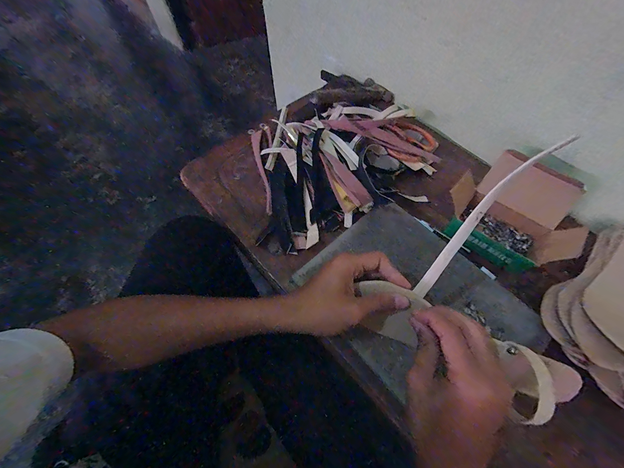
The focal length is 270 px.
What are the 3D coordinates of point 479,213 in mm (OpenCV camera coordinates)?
(141, -17, 227)

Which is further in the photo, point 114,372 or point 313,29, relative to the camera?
point 313,29

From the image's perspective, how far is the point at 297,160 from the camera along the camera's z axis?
17.59 inches

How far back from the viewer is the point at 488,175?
1.366ft

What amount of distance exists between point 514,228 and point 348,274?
317mm

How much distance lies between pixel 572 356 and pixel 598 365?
0.074 ft

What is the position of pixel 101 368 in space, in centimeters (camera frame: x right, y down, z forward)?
(-20.7, 13.2, 26.3)

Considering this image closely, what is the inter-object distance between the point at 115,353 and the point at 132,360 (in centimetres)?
1.8

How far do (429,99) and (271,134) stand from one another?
317mm

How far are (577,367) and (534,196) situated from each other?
0.23 m

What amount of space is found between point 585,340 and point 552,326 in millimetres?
33

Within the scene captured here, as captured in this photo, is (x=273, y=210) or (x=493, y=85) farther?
(x=493, y=85)

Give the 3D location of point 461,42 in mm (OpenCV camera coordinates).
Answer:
(258, -330, 463)

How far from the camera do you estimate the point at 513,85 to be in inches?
19.76

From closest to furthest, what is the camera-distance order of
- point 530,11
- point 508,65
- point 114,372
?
point 114,372 → point 530,11 → point 508,65

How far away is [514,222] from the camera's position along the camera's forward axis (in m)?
0.42

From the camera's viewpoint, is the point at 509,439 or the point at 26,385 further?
the point at 509,439

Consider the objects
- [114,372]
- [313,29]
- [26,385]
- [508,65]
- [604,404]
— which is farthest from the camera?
[313,29]

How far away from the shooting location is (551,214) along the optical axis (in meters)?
0.39

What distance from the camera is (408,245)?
1.355 ft

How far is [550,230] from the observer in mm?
392

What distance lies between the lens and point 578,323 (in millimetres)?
333

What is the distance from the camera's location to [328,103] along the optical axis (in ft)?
1.75
